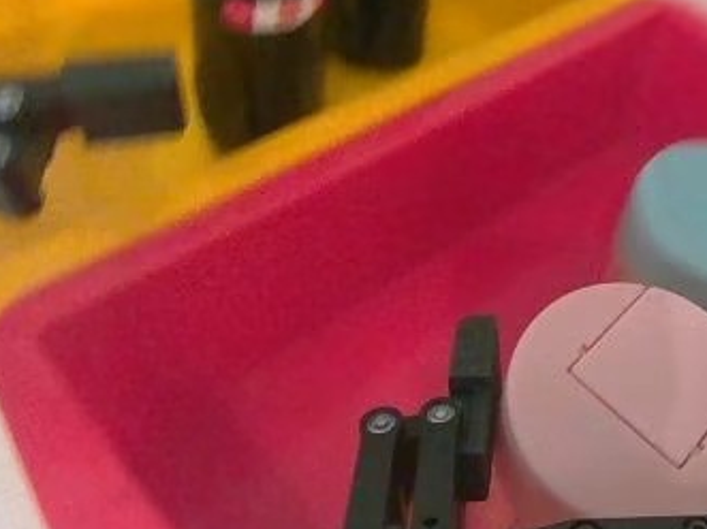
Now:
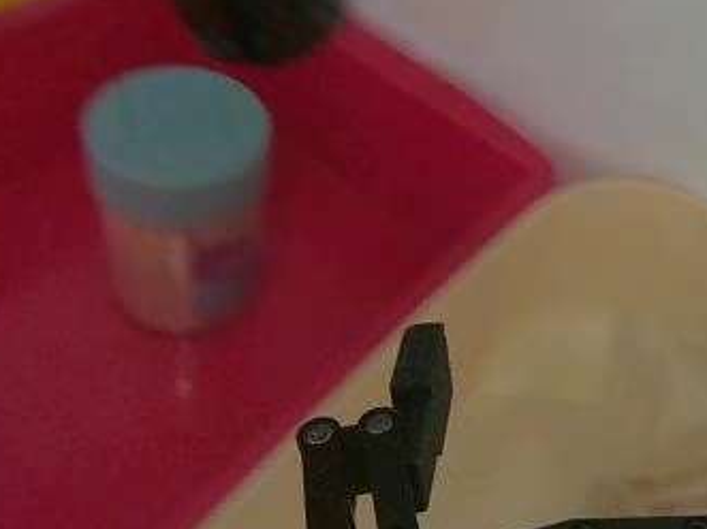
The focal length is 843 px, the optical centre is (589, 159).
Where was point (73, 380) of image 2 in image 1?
hidden
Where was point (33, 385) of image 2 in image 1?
hidden
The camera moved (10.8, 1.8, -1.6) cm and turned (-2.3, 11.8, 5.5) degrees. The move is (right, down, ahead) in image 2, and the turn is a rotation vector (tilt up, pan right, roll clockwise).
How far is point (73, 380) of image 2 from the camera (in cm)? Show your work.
Same point in image 1: hidden, so can't triangulate
Estimated depth ≈ 25.8 cm
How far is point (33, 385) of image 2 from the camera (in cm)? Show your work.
Same point in image 1: hidden, so can't triangulate
Estimated depth ≈ 25.4 cm
